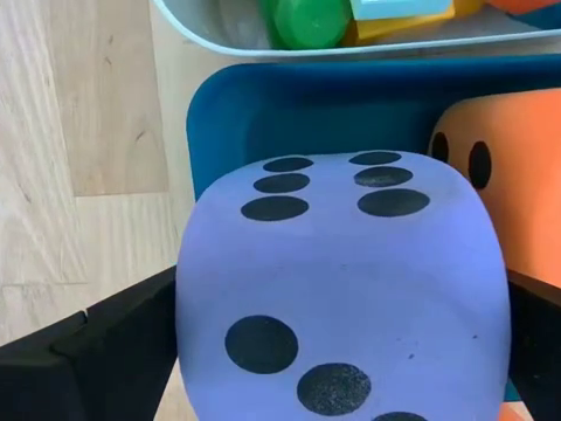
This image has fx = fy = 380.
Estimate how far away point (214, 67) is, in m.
0.17
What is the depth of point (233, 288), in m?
0.08
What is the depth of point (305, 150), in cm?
18.2
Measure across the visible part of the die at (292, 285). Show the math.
Actual span ≈ 7.2 cm
Opposite edges: (177, 285), (506, 285)
Apparent span = 506 - 177 = 329 px
